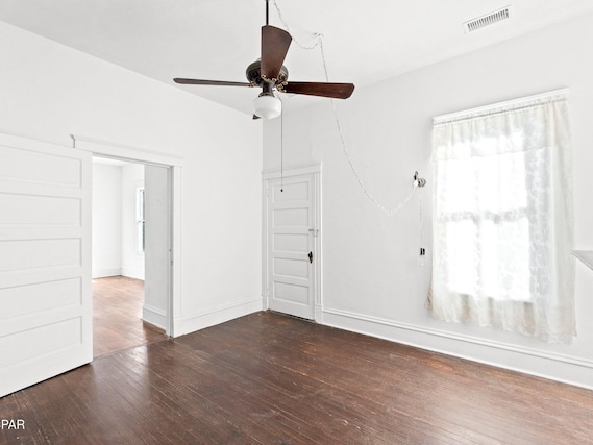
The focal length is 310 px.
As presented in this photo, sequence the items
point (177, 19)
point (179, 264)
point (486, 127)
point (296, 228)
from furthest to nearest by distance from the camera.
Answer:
point (296, 228)
point (179, 264)
point (486, 127)
point (177, 19)

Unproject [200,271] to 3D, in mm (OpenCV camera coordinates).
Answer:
(-1286, 655, 4128)

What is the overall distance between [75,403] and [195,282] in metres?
1.86

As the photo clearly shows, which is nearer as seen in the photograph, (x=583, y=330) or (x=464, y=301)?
(x=583, y=330)

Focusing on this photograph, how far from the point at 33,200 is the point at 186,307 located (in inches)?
80.0

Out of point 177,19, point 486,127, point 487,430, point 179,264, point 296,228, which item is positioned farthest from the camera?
point 296,228

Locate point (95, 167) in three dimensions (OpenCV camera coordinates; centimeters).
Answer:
(-519, -142, 785)

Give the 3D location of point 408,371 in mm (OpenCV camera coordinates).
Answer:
(1035, 1392, 2969)

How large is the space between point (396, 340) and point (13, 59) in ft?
15.3

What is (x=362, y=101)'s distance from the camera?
3997 millimetres

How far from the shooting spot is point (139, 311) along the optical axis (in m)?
4.89

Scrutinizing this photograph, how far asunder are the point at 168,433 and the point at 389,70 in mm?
3963

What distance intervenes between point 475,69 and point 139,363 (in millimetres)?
4464

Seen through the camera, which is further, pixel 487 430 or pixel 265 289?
pixel 265 289

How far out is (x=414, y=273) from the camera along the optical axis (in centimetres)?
359

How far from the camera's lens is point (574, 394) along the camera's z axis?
2.60m

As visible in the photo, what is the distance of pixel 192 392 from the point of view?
2.54 metres

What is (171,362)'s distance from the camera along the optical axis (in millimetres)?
3087

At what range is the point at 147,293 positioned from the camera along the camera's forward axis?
438 cm

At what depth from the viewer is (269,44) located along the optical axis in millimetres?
1718

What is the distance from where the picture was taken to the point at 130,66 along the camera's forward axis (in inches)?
130

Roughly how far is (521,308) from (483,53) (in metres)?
2.47

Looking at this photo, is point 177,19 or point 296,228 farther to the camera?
point 296,228
